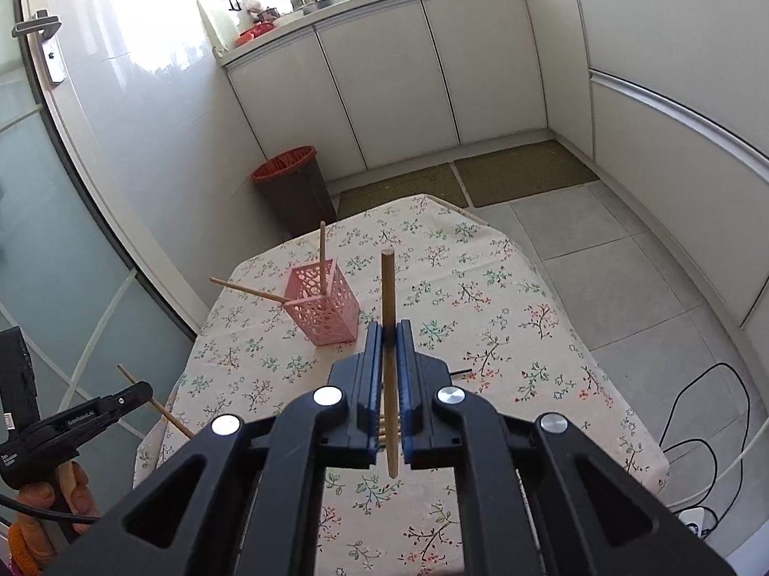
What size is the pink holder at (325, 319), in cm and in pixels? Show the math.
Physical span ≈ 12.1 cm
Opposite edges: (315, 261), (326, 344)
Span in pixels = √((326 - 315)² + (344 - 261)²) = 84 px
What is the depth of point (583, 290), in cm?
68.3
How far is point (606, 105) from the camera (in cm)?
72.2
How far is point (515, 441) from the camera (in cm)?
6.8
